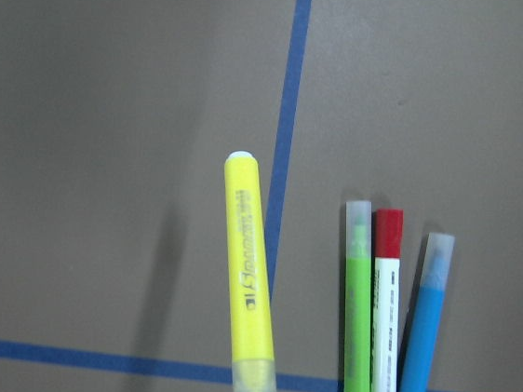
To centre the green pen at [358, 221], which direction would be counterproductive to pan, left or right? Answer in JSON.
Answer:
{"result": "left"}
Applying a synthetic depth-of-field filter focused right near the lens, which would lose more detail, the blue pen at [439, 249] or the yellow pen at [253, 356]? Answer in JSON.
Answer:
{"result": "the blue pen"}
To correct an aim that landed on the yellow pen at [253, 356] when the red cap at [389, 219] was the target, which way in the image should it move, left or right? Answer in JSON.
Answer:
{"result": "right"}
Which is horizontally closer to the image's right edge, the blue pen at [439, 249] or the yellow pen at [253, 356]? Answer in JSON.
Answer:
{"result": "the blue pen"}
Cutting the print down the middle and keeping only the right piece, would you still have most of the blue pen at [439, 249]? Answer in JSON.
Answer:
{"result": "yes"}
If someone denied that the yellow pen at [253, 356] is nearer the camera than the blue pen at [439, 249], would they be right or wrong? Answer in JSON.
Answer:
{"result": "wrong"}
